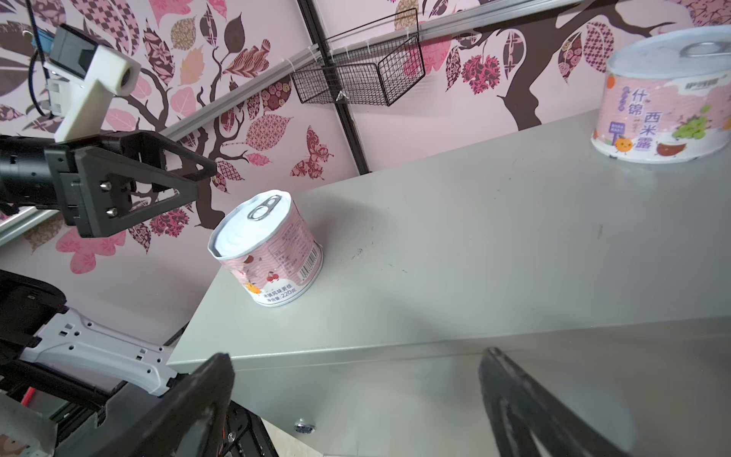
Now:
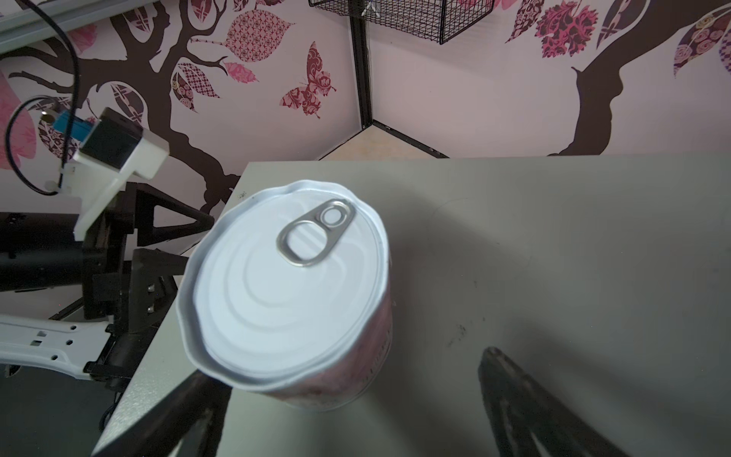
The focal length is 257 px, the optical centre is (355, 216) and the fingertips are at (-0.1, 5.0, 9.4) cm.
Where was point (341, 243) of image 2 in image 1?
[274, 209]
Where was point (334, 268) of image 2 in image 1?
[270, 218]
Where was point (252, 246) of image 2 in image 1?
[237, 221]
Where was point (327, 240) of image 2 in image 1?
[267, 210]
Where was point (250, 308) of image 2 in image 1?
[234, 238]
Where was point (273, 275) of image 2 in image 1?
[245, 226]
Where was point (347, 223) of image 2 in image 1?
[277, 202]
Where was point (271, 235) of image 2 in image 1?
[245, 215]
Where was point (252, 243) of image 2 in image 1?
[237, 220]
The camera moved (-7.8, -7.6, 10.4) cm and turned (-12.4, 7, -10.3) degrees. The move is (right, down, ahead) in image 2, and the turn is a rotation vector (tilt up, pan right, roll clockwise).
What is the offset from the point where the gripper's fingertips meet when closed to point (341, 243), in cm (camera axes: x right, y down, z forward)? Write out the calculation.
In image 1: (274, 209)
Lens distortion: small
Without the rotation = (274, 209) rotated by (12.4, -7, 10.3) degrees = (242, 132)
Shift in y = 132 − 243 = -111 px
Pixels from centre = 132 − 216 = -84 px
Depth = (focal length × move down − pixels from centre × move ahead) / shift = (257 × (-7.6) − (-84) × 10.4) / (-111) = (-1953.2 − (-873.6)) / (-111) = -1079.6 / (-111) = 9.7 cm
Right of the camera = (x − centre x) × depth / focal length = (341 − 355) × 9.7 / 257 = -0.5 cm
Down from the camera = (y − centre y) × depth / focal length = (243 − 216) × 9.7 / 257 = 1.0 cm
Offset = (right, down, depth) − fingertips = (-0.5, 1.0, 9.7) − (-0.1, 5.0, 9.4) = (-0.4, -4.0, 0.3) cm
If I closed now, would that point be between the fingertips? no
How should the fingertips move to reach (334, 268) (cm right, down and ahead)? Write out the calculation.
In image 1: (270, 218)
Lens distortion: small
Without the rotation = (270, 218) rotated by (12.4, -7, 10.3) degrees = (237, 141)
Shift in y = 141 − 268 = -127 px
Pixels from centre = 141 − 216 = -75 px
Depth = (focal length × move down − pixels from centre × move ahead) / shift = (257 × (-7.6) − (-75) × 10.4) / (-127) = (-1953.2 − (-780)) / (-127) = -1173.2 / (-127) = 9.2 cm
Right of the camera ≈ -0.7 cm
Down from the camera ≈ 1.7 cm
Offset = (right, down, depth) − fingertips = (-0.7, 1.7, 9.2) − (-0.1, 5.0, 9.4) = (-0.6, -3.3, -0.2) cm
If I closed now, would that point be between the fingertips? no
